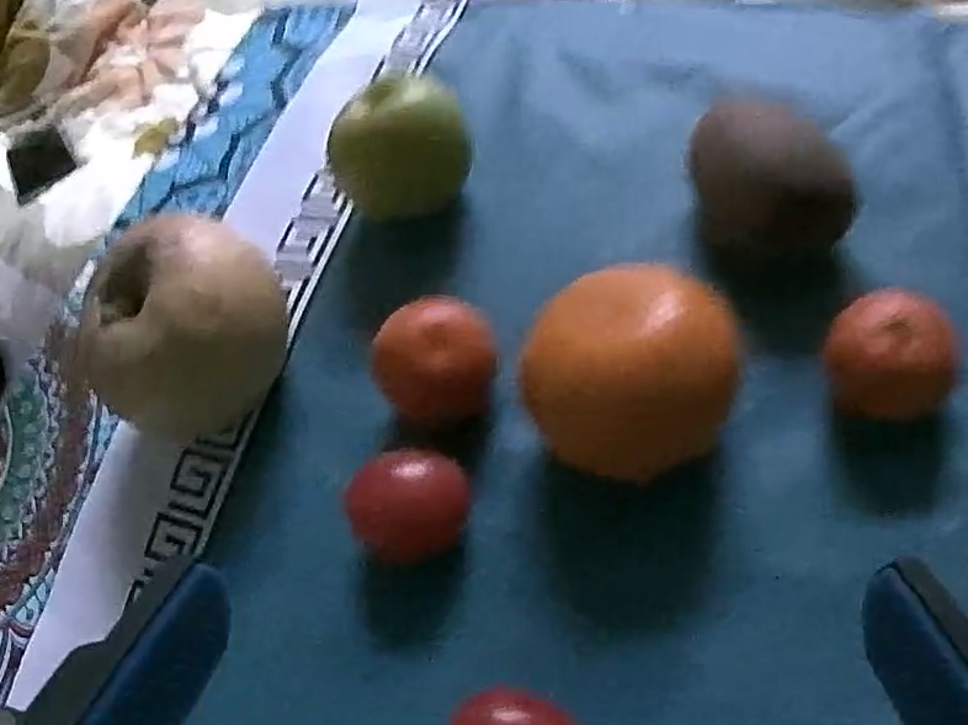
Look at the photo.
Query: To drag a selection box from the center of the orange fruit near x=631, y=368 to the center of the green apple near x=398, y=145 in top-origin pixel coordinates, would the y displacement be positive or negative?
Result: negative
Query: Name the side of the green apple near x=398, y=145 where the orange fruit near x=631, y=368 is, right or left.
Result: right
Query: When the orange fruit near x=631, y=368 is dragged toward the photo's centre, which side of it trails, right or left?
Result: right
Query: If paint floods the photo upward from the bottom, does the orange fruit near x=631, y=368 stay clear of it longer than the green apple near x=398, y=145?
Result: no
